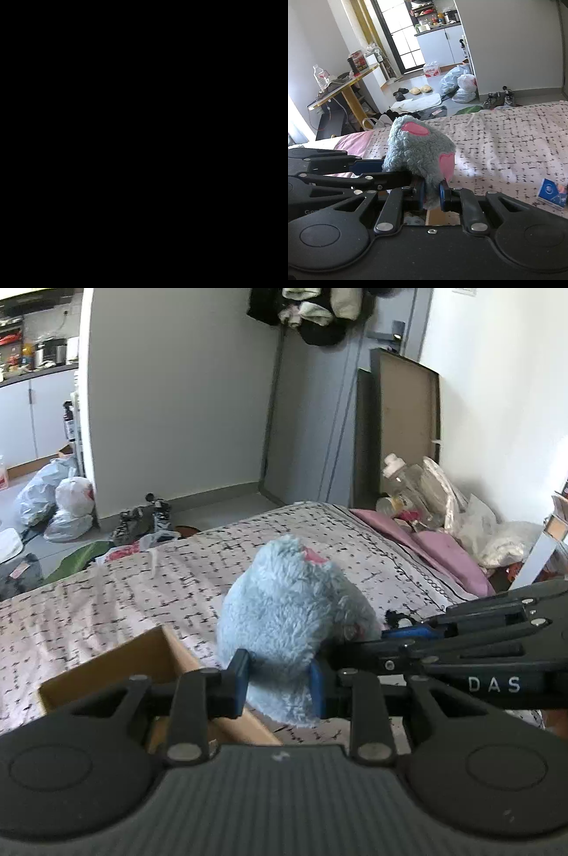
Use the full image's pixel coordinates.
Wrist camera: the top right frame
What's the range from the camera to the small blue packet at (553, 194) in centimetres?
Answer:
24.7
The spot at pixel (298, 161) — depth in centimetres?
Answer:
12.9
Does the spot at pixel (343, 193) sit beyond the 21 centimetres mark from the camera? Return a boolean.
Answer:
false
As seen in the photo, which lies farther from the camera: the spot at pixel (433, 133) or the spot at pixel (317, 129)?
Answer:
spot at pixel (317, 129)
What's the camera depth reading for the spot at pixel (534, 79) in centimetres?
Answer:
120.7
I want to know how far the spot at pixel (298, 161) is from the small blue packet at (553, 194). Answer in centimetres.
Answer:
42.7
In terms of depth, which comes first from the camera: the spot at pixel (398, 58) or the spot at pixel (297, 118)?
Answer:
spot at pixel (297, 118)
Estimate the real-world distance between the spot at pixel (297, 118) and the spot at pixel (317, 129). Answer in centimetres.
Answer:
28.9
